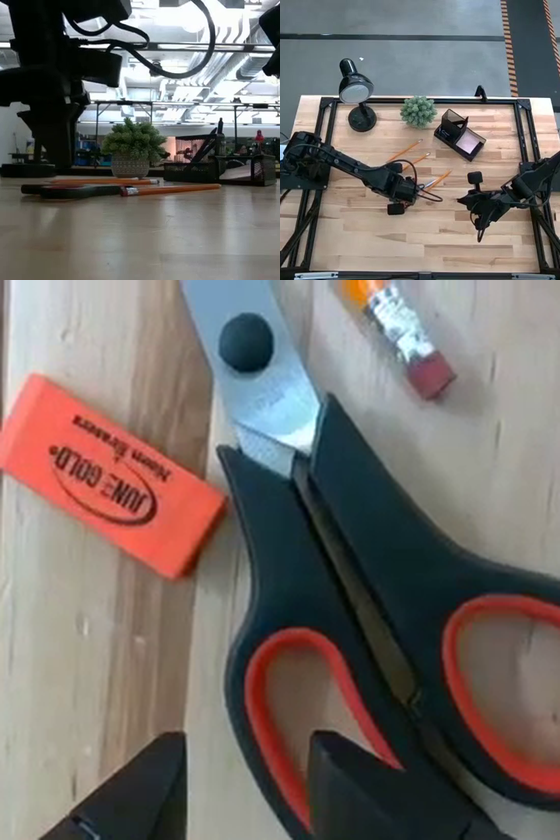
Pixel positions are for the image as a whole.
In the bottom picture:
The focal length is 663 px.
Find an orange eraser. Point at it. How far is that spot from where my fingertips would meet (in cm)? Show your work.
Where the fingertips would meet: pixel (261, 768), depth ≈ 11.0 cm
Orange eraser: pixel (108, 474), depth ≈ 12.9 cm
Ahead = object depth - fingertip depth = 12.9 - 11.0 = 1.9 cm
Right of the fingertips ≈ -2.8 cm
Down from the fingertips ≈ -5.4 cm
Distance = √(ahead² + right² + down²) = √(1.9² + (-2.8)² + (-5.4)²) = 6.4 cm
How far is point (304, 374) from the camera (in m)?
0.119
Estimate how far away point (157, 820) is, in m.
0.074
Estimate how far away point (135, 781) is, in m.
0.084
